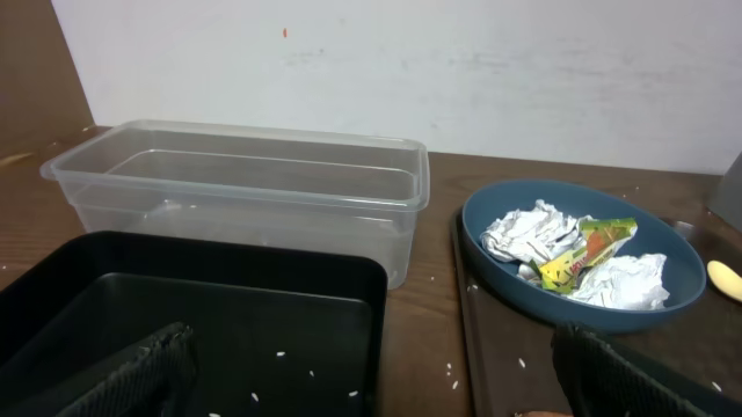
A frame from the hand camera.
Measure how far the brown tray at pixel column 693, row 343 sits above or below the gripper's centerline in the wrist view. I need it in m. 0.156 m down
Work out how far the gripper fingertips are from the bowl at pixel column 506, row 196. I need it in m. 0.355 m
In image terms, is the brown tray left of the end effector? no
How far must I push the gripper forward so the fingertips line up with the brown tray? I need it in m. 0.151 m
